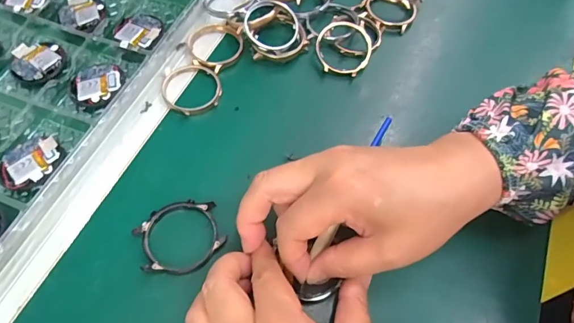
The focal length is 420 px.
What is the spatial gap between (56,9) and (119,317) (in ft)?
0.921

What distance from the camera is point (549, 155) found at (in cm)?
23.3

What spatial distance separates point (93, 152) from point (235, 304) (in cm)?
16.2

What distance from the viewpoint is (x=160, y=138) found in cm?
31.0

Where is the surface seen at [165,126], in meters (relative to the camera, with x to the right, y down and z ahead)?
(-0.091, -0.027, 0.314)

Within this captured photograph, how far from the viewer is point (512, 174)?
0.231 m

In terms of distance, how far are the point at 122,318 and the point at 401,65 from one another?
0.923 feet

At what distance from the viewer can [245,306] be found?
0.213 metres

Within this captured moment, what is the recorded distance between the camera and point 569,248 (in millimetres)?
275

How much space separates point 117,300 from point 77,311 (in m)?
0.024

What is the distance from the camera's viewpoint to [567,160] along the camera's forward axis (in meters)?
0.237

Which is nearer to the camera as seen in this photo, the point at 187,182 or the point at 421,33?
the point at 187,182

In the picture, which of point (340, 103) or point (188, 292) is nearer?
point (188, 292)

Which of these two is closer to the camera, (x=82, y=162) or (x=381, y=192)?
(x=381, y=192)

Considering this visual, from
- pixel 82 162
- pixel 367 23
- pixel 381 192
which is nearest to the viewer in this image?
pixel 381 192

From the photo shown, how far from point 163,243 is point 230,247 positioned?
0.140 feet

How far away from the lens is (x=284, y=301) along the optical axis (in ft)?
0.679

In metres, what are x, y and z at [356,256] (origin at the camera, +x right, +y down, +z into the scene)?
(0.038, 0.052, 0.229)

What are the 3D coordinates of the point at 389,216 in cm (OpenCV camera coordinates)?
(5.2, 2.8, 21.2)

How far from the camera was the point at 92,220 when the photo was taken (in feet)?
0.897

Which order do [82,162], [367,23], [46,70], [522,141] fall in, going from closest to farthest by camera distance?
[522,141]
[82,162]
[46,70]
[367,23]

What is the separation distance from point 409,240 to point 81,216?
205 millimetres

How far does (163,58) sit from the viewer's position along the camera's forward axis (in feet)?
1.141
